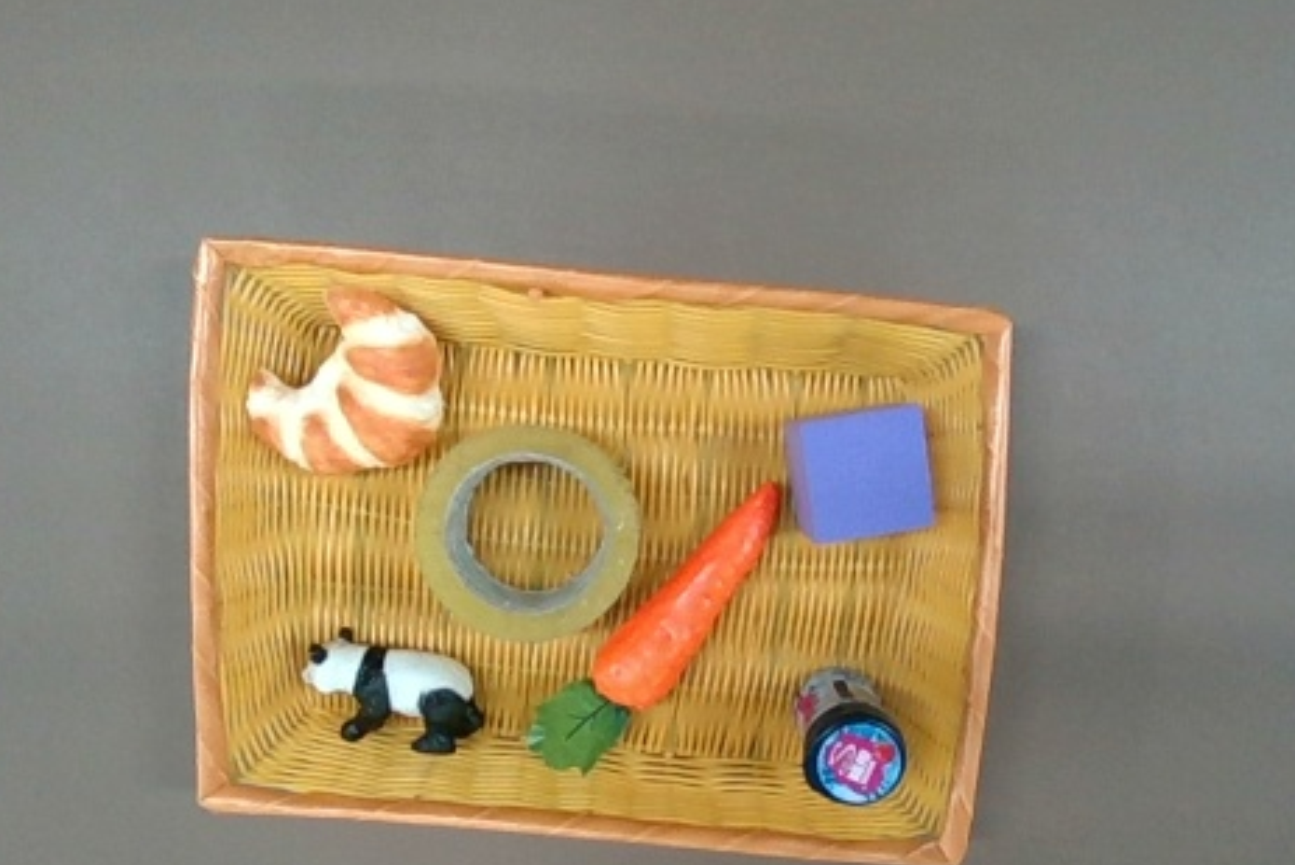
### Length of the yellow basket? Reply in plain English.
It's 39.6 centimeters long.

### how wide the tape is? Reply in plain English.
11.3 centimeters or so.

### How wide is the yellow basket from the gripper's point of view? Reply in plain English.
About 27.7 centimeters.

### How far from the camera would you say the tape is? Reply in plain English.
55.1 centimeters.

